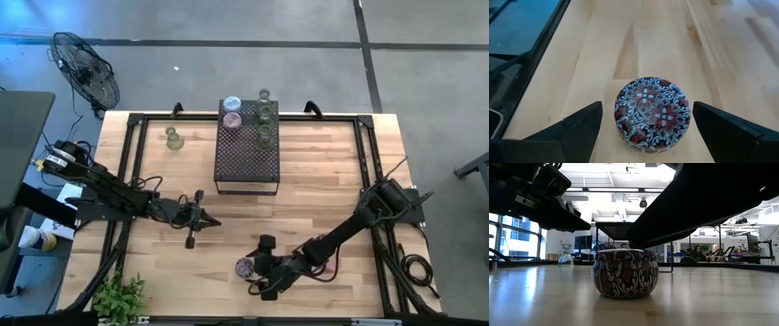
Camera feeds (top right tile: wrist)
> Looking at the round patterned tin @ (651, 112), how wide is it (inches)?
2.3
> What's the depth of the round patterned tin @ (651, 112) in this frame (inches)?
4.3
